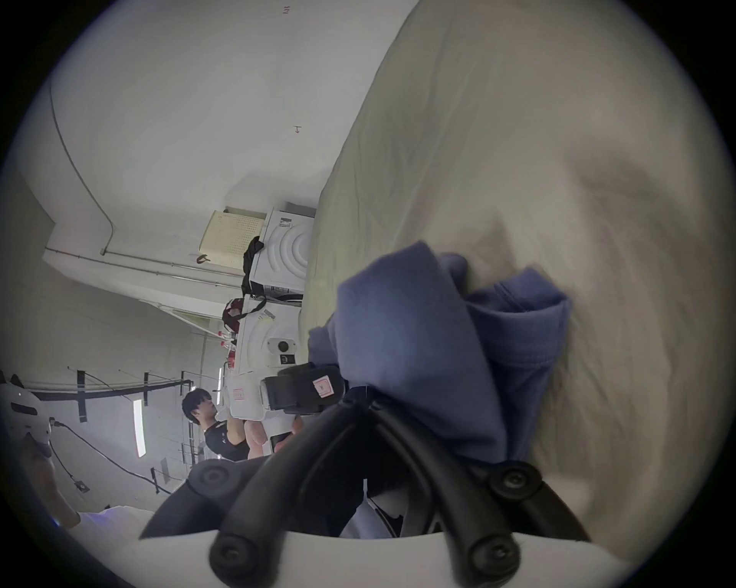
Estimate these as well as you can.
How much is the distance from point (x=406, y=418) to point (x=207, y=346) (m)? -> My estimate is 6.458 m.
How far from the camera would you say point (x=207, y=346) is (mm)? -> It's roughly 4698 mm from the lens.
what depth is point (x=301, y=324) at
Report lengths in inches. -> I'd say 36.9 in.
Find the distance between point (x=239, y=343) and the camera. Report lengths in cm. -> Point (x=239, y=343) sits about 101.2 cm away.
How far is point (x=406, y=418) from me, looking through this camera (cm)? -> Approximately 7.5 cm.
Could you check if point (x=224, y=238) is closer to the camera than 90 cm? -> no
